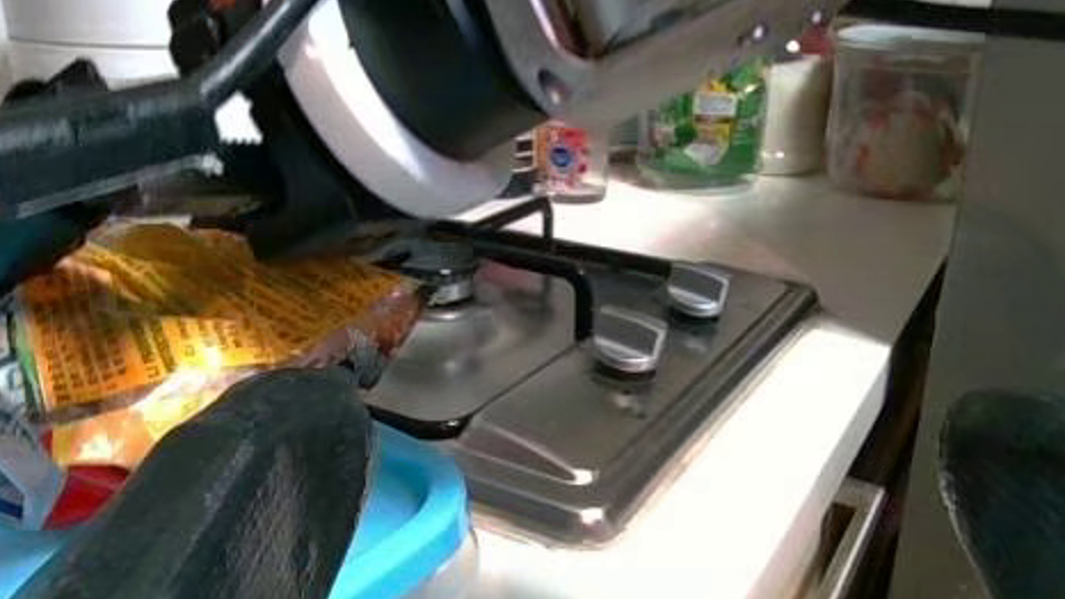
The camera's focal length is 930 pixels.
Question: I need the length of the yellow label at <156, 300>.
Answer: 2.7 inches

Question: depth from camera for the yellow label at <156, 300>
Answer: 7.4 inches

